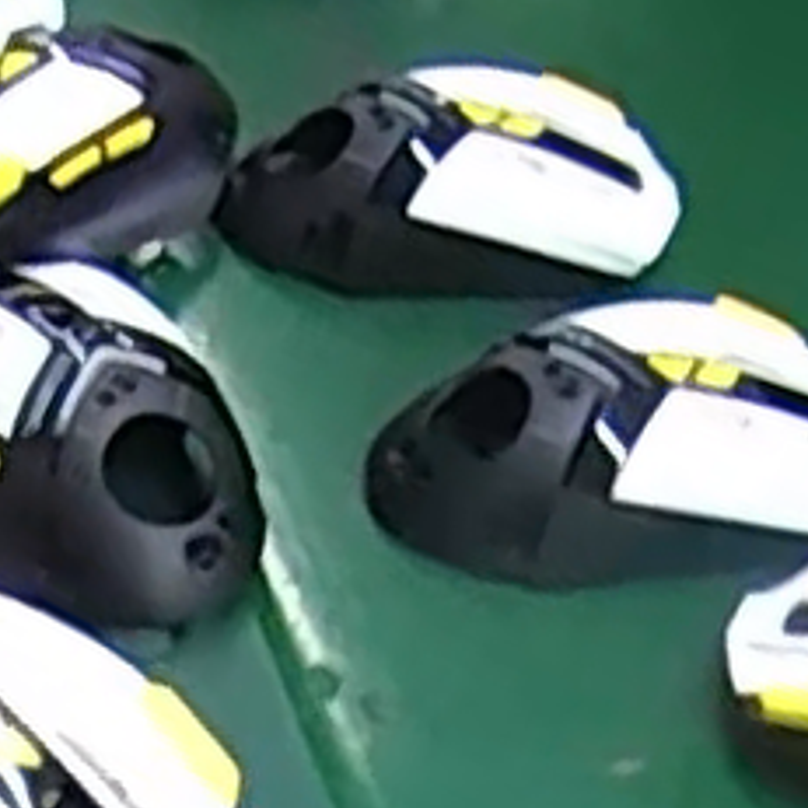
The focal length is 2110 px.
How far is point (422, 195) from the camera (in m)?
0.549
